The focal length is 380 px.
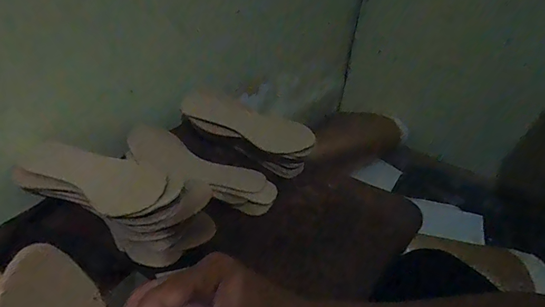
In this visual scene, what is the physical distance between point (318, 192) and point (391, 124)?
2.361 ft

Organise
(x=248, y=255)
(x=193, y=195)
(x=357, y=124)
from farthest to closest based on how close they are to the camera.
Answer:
(x=357, y=124) > (x=248, y=255) > (x=193, y=195)

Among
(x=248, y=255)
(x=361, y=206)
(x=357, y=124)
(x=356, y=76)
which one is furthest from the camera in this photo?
(x=357, y=124)

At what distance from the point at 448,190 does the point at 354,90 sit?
0.445m

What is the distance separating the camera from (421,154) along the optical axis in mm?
1254

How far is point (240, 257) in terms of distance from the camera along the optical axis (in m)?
0.497

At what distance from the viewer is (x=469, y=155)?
111.4 centimetres

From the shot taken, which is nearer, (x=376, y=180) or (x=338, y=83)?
(x=338, y=83)

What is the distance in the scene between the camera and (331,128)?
140.1 cm

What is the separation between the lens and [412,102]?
1.113 meters

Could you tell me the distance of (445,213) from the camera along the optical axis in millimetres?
1049

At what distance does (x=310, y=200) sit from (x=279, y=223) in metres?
0.063

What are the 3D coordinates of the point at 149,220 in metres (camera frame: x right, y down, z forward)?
(-0.134, 0.073, 0.419)

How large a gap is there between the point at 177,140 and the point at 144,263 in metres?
0.245

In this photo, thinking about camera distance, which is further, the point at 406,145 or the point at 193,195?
the point at 406,145

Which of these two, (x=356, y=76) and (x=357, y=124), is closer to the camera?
(x=356, y=76)

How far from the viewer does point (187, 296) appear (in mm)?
238

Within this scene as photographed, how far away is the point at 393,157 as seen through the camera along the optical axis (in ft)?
4.221

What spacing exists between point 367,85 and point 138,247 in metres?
0.920

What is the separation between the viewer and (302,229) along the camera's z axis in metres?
0.524

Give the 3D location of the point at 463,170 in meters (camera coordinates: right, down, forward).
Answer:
(0.588, 0.051, 1.180)

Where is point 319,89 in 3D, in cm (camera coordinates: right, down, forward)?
(15.5, -21.1, 127.3)

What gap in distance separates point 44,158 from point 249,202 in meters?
0.271
